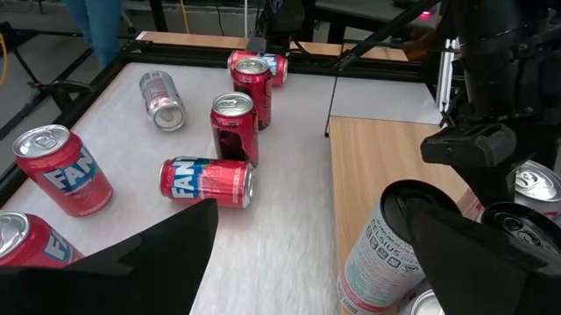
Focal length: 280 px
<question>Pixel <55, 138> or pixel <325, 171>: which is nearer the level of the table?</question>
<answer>pixel <325, 171></answer>
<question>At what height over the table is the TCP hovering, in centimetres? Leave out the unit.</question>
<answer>26.6</answer>
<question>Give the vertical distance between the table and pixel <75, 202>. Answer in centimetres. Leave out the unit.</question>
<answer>4.3</answer>
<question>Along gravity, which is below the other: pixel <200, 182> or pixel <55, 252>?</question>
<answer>pixel <200, 182></answer>
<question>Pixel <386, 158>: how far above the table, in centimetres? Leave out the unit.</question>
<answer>4.4</answer>
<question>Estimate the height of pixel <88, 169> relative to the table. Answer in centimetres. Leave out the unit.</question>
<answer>7.7</answer>
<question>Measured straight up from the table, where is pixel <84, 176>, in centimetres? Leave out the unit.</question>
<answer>7.5</answer>
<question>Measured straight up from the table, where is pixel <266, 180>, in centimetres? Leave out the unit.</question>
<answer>0.0</answer>
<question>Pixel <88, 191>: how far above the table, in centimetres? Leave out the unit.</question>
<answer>5.1</answer>
